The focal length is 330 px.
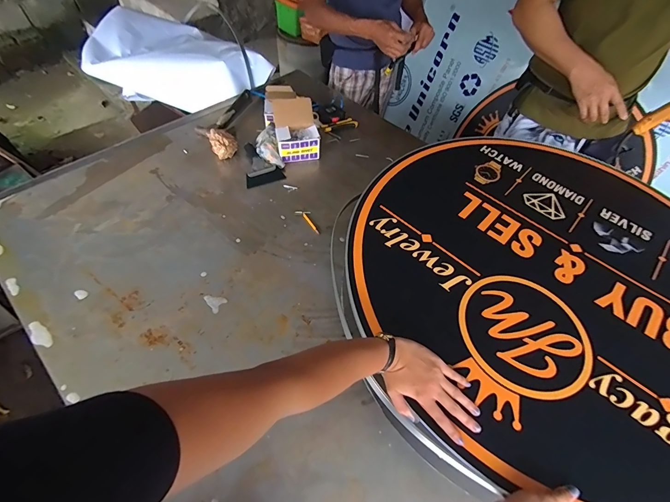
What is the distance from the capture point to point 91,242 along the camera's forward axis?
0.867m

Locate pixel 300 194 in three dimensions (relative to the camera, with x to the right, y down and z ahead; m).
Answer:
(-0.105, -0.175, 1.007)

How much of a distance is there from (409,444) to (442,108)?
1839mm

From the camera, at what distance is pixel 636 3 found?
0.842 m

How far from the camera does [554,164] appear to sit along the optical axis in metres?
0.904

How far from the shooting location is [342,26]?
3.578 feet

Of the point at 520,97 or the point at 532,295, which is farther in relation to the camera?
the point at 520,97

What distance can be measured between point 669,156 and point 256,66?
1808 millimetres

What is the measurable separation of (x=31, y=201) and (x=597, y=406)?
4.635ft

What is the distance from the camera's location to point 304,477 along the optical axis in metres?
0.595

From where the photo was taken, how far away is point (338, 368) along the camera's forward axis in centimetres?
40.4

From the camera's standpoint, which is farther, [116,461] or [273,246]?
[273,246]

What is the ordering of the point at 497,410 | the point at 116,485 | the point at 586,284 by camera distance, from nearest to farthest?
1. the point at 116,485
2. the point at 497,410
3. the point at 586,284

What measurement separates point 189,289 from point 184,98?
1130 mm

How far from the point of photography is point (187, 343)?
28.27 inches

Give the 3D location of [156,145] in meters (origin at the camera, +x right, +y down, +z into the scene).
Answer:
(-0.599, -0.355, 1.097)

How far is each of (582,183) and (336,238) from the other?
26.48 inches

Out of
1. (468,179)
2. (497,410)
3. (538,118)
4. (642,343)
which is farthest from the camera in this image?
(538,118)

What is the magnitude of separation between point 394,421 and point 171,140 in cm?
108.5

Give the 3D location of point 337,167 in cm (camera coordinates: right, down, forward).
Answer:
(1.0, -28.1, 109.8)

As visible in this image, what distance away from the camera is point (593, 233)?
772mm

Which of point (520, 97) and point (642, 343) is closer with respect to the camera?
point (642, 343)

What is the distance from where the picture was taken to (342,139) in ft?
3.825
